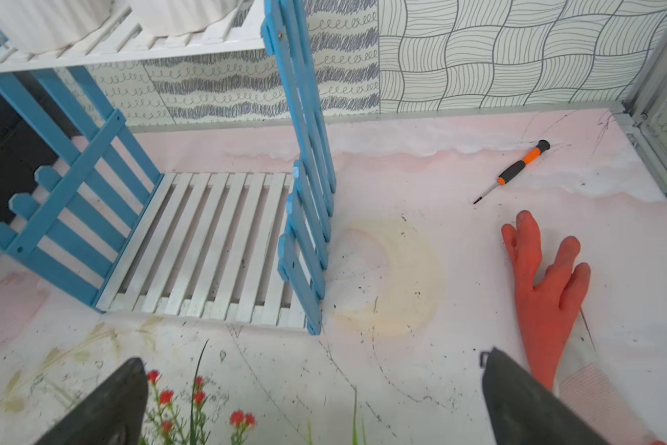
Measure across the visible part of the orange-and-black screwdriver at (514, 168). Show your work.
Physical size ~ 13.8 cm
Opposite edges: (473, 202), (548, 141)
Size in the image = sqrt((548 - 473)**2 + (202 - 141)**2) = 97 px
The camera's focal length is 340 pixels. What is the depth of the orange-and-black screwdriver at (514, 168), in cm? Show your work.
Distance from the camera = focal length * physical size / size in the image = 340 * 13.8 / 97 = 48.4 cm
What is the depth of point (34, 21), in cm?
27.9
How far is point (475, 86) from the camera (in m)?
0.561
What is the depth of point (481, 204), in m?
0.453
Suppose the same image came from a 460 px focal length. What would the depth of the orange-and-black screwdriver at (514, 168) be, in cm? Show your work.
Distance from the camera = focal length * physical size / size in the image = 460 * 13.8 / 97 = 65.4 cm
